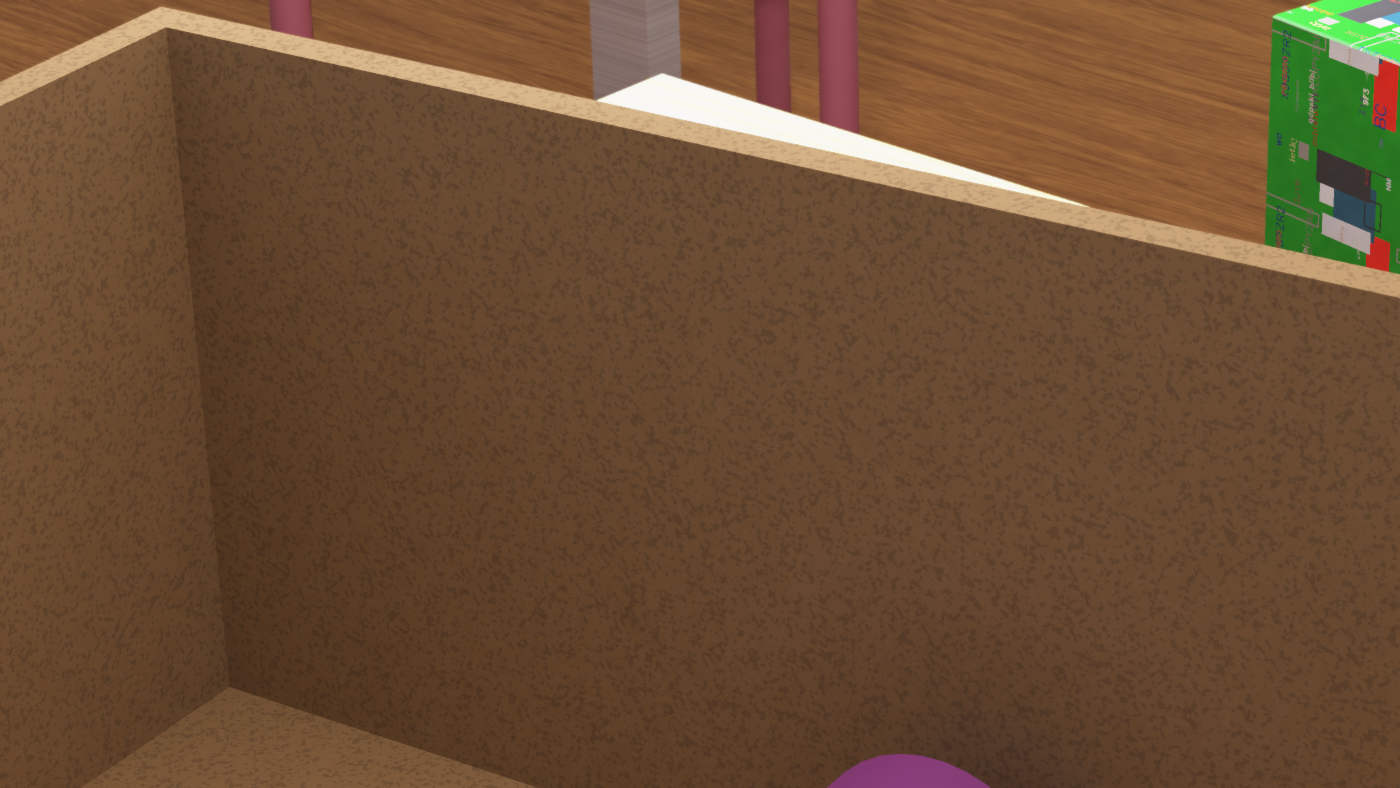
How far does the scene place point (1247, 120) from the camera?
341.5cm

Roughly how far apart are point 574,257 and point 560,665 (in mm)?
132

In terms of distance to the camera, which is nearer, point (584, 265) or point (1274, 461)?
point (1274, 461)

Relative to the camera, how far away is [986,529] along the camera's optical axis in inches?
40.35

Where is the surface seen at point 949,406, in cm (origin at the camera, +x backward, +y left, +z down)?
(-101.6, -6.5, 0.3)

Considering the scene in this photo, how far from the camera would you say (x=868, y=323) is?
1020mm

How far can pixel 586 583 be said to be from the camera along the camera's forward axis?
1.113 meters

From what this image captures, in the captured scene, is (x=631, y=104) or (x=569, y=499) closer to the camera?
(x=569, y=499)

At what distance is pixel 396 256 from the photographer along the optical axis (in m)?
1.105

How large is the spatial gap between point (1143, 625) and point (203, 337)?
31.2 cm

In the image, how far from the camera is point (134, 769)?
1.173m

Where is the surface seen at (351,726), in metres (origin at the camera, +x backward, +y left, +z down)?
(-1.191, 0.106, 0.101)

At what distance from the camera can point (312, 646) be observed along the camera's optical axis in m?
1.187

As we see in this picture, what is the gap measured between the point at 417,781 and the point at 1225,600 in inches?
11.11

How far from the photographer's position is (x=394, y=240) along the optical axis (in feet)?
3.619

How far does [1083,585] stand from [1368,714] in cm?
8.2

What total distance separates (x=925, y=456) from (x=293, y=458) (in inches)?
8.78

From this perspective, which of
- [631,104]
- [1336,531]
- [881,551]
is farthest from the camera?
[631,104]

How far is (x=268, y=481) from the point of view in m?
1.170

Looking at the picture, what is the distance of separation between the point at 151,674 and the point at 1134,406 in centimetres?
34.7

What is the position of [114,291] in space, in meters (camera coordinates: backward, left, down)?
(-1.127, 0.168, -0.029)

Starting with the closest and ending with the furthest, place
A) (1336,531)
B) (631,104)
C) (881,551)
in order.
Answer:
(1336,531) < (881,551) < (631,104)
